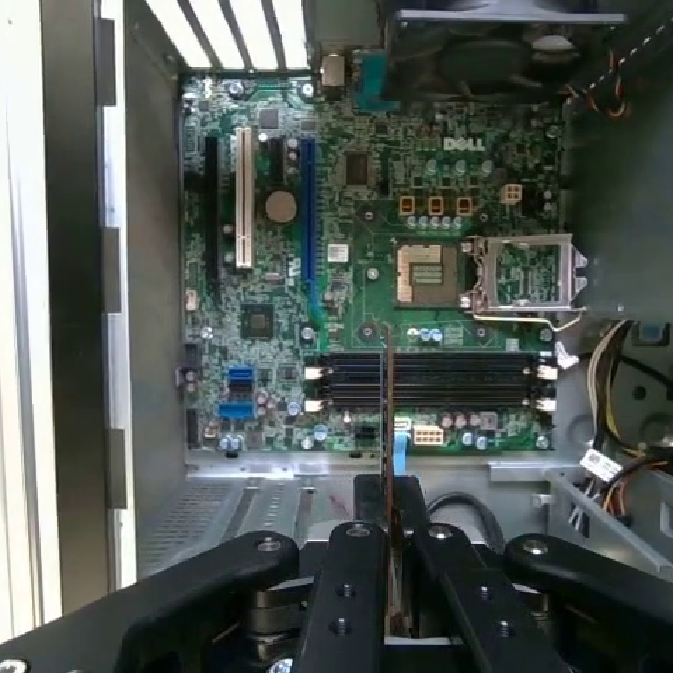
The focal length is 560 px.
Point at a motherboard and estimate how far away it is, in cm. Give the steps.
Pixel: (356, 220)
Edge pixels: (374, 451), (378, 55)
Size in pixels = √((378 - 374)² + (451 - 55)²) = 396 px
True size ≈ 24.4 cm
Depth = focal length × true size / size in pixels = 560 × 24.4 / 396 = 34.5 cm
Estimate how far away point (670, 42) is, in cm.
25.1
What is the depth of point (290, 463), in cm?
38.1
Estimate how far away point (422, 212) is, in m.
0.359
